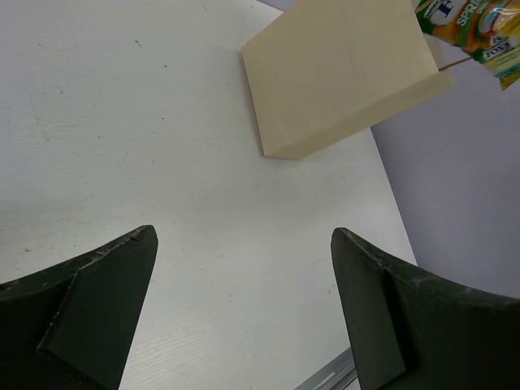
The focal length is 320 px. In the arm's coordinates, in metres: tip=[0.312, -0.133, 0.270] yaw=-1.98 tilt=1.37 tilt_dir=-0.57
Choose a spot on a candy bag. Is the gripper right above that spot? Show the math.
Candy bag: pixel (483, 28)
Spot straight below the gripper: (97, 292)
Error right in the image ≈ 0.266 m
Error up in the image ≈ 0.274 m
Image right, in the arm's axes = (cos(yaw), sin(yaw)) = (cos(-1.98), sin(-1.98)) = (-0.398, -0.917)
Image up, in the arm's axes = (-sin(yaw), cos(yaw)) = (0.917, -0.398)
Move = error right · image right + error up · image up = 0.266 · (-0.398, -0.917) + 0.274 · (0.917, -0.398) = (0.145, -0.353) m
Goal = tip + move = (0.312, -0.133) + (0.145, -0.353) = (0.457, -0.486) m
Distance to move = √(0.145² + (-0.353)²) = 0.382 m
Lined up (within 0.02 m)? 0.382 ≥ 0.02, so no
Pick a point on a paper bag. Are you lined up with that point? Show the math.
Paper bag: pixel (338, 65)
Spot straight below the gripper: (97, 292)
Error right in the image ≈ 0.198 m
Error up in the image ≈ 0.294 m
Image right, in the arm's axes = (cos(yaw), sin(yaw)) = (cos(-1.98), sin(-1.98)) = (-0.398, -0.917)
Image up, in the arm's axes = (-sin(yaw), cos(yaw)) = (0.917, -0.398)
Move = error right · image right + error up · image up = 0.198 · (-0.398, -0.917) + 0.294 · (0.917, -0.398) = (0.191, -0.299) m
Goal = tip + move = (0.312, -0.133) + (0.191, -0.299) = (0.503, -0.432) m
Distance to move = √(0.191² + (-0.299)²) = 0.355 m
Lined up (within 0.02 m)? 0.355 ≥ 0.02, so no
